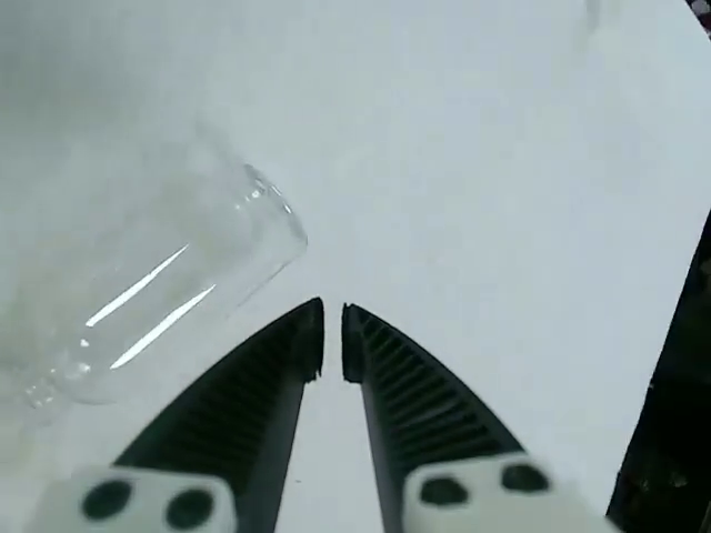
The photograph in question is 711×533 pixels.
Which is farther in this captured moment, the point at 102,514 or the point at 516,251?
the point at 516,251

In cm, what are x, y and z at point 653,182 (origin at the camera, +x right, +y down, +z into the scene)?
(19.3, -5.7, 33.7)

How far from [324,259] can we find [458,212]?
0.260 feet

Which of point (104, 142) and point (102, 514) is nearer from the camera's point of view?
point (102, 514)

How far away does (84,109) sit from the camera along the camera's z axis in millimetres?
181

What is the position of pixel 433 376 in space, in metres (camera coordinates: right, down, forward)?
(0.014, 0.023, 0.106)

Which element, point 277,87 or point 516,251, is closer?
point 277,87

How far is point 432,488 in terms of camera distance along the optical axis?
0.251 feet

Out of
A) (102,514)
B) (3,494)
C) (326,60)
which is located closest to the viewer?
(102,514)

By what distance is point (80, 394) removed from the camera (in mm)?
183

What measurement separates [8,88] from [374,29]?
0.150 m

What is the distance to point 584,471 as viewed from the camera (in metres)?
0.315

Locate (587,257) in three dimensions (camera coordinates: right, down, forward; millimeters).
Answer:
(136, -6, 309)

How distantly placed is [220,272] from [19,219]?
70mm

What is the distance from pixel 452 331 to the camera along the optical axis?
26.2 cm

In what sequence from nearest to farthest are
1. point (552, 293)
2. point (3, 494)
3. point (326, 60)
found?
point (3, 494) < point (326, 60) < point (552, 293)

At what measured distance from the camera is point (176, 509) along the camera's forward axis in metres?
0.072

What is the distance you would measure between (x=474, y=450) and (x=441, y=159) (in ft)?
0.618

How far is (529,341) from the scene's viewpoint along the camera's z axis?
11.45 inches

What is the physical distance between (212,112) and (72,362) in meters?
0.108

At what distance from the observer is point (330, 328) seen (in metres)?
0.230

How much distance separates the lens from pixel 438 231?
255 millimetres

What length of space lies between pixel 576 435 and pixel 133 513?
11.87 inches
